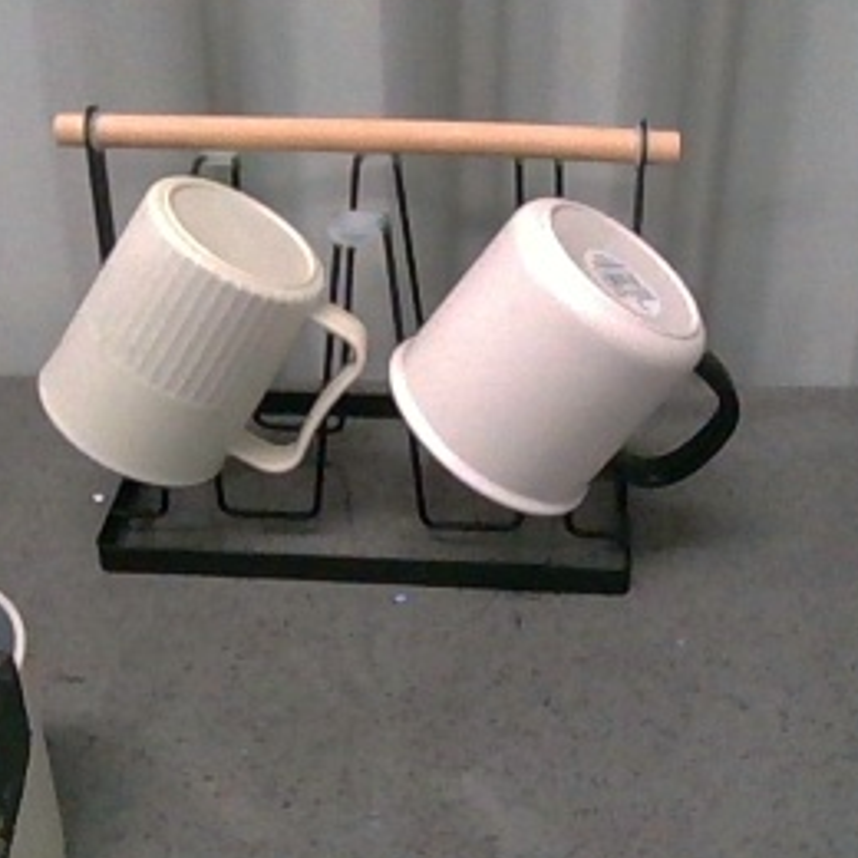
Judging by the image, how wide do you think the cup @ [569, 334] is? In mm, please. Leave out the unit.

112

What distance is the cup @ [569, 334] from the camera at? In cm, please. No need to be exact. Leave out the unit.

46

